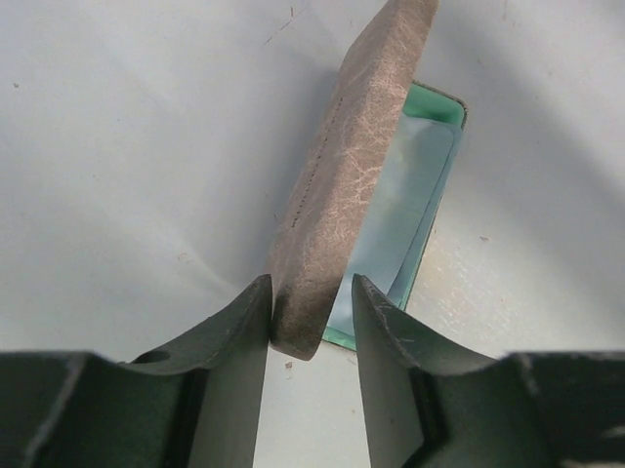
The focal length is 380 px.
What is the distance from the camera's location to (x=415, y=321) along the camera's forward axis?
10.1 cm

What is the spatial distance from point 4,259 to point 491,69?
0.971 feet

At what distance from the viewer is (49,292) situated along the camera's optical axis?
0.197 metres

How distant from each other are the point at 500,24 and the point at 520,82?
0.039 metres

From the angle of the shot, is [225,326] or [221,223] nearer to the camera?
[225,326]

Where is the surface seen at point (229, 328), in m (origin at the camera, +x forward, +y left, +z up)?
(0.097, 0.022, -0.023)

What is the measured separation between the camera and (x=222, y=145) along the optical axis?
0.216 m

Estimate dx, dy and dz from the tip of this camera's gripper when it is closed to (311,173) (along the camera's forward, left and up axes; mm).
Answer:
(23, 1, 47)

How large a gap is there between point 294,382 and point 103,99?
189 mm

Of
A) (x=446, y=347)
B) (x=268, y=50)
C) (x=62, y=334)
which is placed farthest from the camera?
(x=268, y=50)

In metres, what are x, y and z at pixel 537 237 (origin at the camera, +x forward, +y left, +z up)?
(0.237, -0.137, 0.001)

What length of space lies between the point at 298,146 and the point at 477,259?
0.127 metres

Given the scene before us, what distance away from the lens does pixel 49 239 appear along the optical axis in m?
0.199

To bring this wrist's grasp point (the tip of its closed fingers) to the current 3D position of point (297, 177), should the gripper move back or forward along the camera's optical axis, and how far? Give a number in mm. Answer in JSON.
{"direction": "forward", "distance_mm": 72}

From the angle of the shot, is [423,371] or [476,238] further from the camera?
[476,238]

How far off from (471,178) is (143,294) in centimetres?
20.0

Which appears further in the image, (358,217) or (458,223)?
(458,223)

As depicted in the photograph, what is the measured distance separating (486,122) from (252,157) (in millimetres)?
144

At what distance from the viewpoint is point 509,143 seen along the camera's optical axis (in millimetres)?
236

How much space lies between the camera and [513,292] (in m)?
0.233

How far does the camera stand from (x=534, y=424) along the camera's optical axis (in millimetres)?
33

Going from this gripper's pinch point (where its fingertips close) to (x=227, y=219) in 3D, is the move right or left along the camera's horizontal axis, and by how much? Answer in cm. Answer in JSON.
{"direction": "left", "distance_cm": 4.8}

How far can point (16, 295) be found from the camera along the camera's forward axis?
19.5cm

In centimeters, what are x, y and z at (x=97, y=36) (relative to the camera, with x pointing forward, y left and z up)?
(21.1, 12.3, 11.3)

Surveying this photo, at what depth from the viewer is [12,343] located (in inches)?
7.58

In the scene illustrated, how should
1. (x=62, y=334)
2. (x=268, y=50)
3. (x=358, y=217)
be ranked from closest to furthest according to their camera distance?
(x=358, y=217)
(x=62, y=334)
(x=268, y=50)

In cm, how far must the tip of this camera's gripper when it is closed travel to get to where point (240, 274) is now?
7.4
